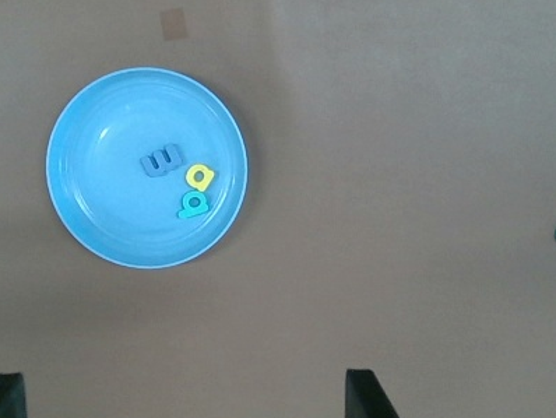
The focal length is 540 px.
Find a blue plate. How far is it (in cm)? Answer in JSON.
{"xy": [132, 132], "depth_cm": 54.7}
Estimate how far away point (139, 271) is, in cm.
57.0
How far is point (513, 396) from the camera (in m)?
0.58
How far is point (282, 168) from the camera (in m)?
0.55
